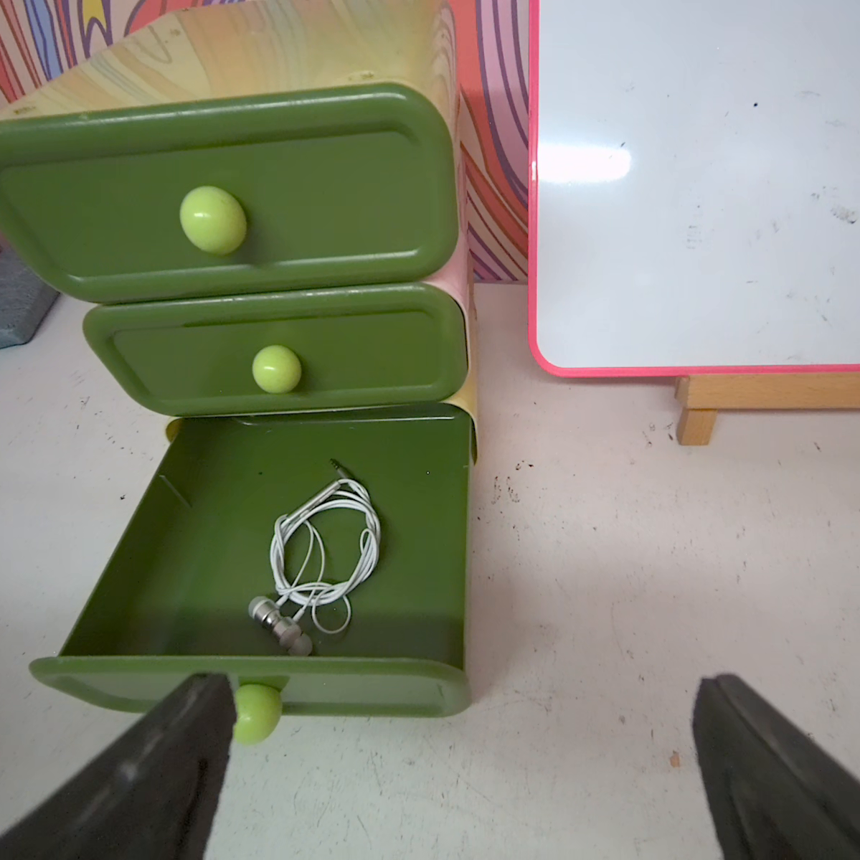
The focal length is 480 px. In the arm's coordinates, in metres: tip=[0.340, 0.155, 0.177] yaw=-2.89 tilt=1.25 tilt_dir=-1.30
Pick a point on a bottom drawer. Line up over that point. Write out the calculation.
Bottom drawer: at (141, 556)
Going straight down, the gripper lands at: (496, 840)
Gap right in the picture ~ -0.208 m
Gap up in the picture ~ 0.120 m
Picture right, in the arm's axes = (cos(yaw), sin(yaw)) = (cos(-2.89), sin(-2.89)) = (-0.969, -0.249)
Picture up, in the arm's axes = (-sin(yaw), cos(yaw)) = (0.249, -0.969)
Move = gap right * picture right + gap up * picture up = -0.208 * (-0.969, -0.249) + 0.120 * (0.249, -0.969) = (0.231, -0.064) m
New position = tip + move = (0.340, 0.155) + (0.231, -0.064) = (0.571, 0.091) m
Distance to move = sqrt(0.231**2 + (-0.064)**2) = 0.240 m
Lined up before the move (within 0.02 m)? 0.240 >= 0.02, so no
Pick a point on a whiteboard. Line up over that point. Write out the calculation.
Whiteboard: at (851, 187)
Going straight down, the gripper lands at: (496, 840)
Gap right in the picture ~ 0.221 m
Gap up in the picture ~ 0.263 m
Picture right, in the arm's axes = (cos(yaw), sin(yaw)) = (cos(-2.89), sin(-2.89)) = (-0.969, -0.249)
Picture up, in the arm's axes = (-sin(yaw), cos(yaw)) = (0.249, -0.969)
Move = gap right * picture right + gap up * picture up = 0.221 * (-0.969, -0.249) + 0.263 * (0.249, -0.969) = (-0.149, -0.310) m
New position = tip + move = (0.340, 0.155) + (-0.149, -0.310) = (0.191, -0.155) m
Distance to move = sqrt((-0.149)**2 + (-0.310)**2) = 0.344 m
Lined up before the move (within 0.02 m)? 0.344 >= 0.02, so no
